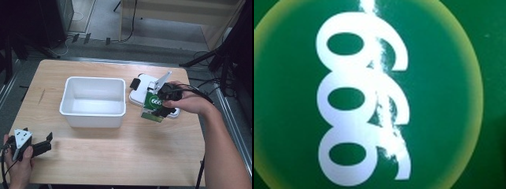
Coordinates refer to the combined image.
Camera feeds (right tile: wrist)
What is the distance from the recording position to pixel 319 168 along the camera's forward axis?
7.6cm

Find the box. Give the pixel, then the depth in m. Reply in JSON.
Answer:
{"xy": [349, 79], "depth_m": 0.076}

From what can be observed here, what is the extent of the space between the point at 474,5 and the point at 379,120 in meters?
0.035

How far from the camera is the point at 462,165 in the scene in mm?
83

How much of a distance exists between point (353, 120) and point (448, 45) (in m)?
0.028

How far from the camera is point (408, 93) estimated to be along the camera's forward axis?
7.9 cm

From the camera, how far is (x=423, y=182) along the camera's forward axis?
8.1 cm

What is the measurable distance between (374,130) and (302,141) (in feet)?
0.055

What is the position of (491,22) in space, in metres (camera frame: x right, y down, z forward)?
(0.026, -0.017, 0.083)

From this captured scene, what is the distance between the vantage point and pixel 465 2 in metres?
0.081

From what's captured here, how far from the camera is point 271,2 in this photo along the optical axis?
0.233 feet

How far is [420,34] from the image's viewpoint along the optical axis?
0.079 meters

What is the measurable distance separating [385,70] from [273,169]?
34 mm

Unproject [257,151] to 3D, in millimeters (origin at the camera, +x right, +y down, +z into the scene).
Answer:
(-28, 13, 73)

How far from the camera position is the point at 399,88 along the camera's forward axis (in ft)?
0.259
